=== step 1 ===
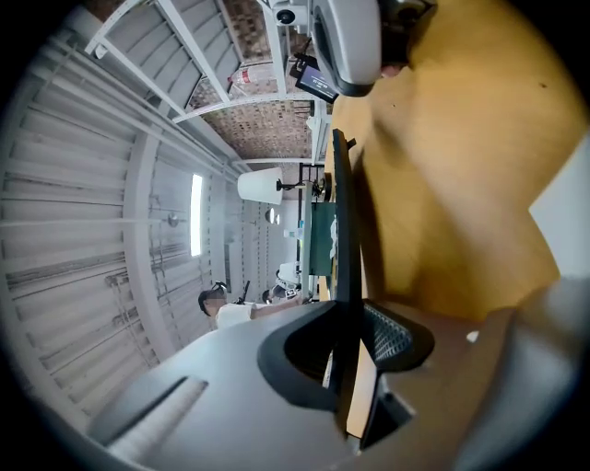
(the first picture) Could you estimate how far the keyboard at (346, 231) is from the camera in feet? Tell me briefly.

I'd say 0.4 feet.

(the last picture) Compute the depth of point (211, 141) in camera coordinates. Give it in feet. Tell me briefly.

Around 6.6 feet.

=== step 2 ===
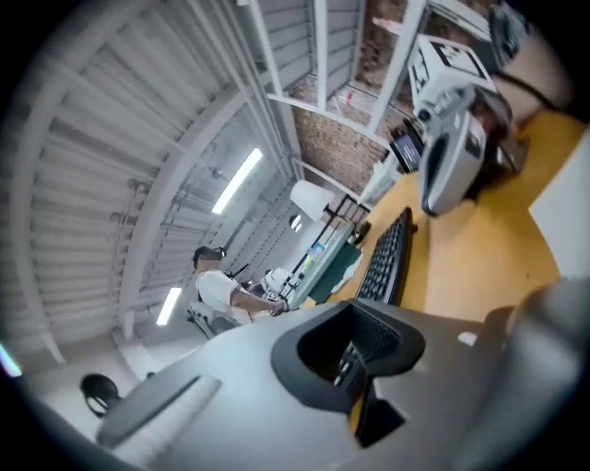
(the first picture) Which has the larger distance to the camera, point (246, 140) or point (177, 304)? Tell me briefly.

Point (246, 140) sits farther back.

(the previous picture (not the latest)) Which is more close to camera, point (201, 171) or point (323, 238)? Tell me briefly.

Pretty sure it's point (323, 238).

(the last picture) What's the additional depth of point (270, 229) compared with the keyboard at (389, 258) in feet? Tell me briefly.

Point (270, 229) is farther by 11.4 feet.

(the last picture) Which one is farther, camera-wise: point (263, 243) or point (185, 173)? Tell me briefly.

Point (263, 243).

